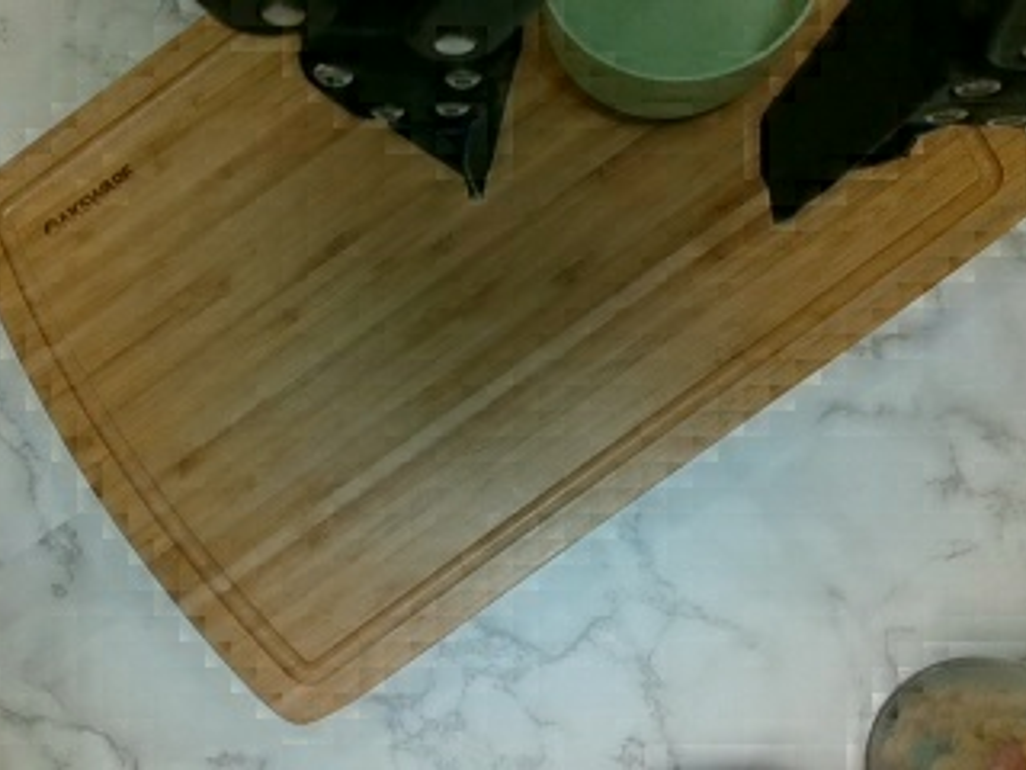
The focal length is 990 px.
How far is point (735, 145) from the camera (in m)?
0.423
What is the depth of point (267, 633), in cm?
42.2
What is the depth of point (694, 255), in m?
0.421
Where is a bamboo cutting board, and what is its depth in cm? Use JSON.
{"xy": [450, 370], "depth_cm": 42.7}
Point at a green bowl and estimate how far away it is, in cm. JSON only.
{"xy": [674, 46], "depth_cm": 42.4}
